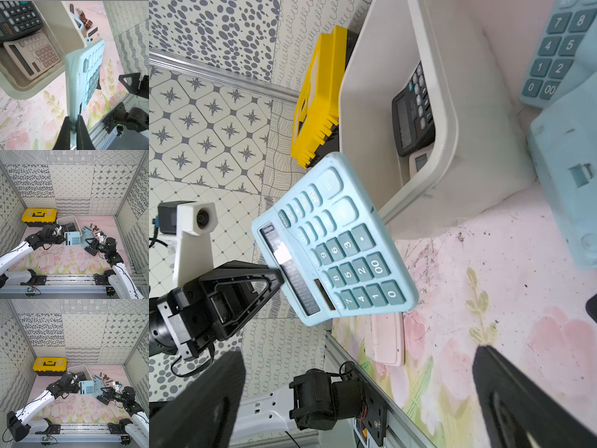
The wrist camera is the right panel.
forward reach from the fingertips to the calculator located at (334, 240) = 0.101 metres.
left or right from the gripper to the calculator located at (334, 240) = Left.
